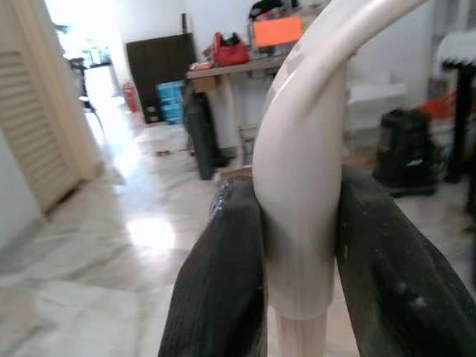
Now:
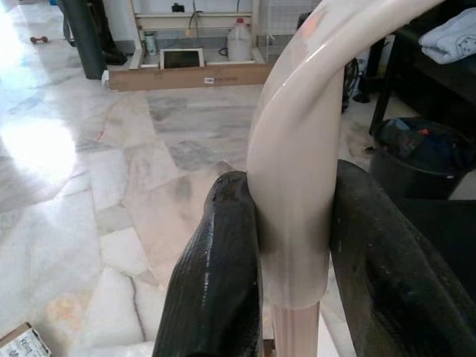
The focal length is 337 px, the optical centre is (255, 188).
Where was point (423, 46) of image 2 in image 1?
out of view
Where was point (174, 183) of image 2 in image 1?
hidden
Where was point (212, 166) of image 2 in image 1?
hidden
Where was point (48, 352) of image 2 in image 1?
out of view
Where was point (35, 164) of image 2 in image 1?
[168, 251]
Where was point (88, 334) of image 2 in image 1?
out of view
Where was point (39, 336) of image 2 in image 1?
out of view
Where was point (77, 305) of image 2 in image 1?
out of view
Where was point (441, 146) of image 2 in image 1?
out of view
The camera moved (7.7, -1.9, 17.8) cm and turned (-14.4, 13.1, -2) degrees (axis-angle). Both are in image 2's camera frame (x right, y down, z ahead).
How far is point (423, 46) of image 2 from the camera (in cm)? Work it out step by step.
Match in image 1: out of view, so can't triangulate
Depth ≈ 102.6 cm
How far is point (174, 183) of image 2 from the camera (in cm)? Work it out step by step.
Match in image 1: hidden, so can't triangulate
Depth ≈ 118.2 cm
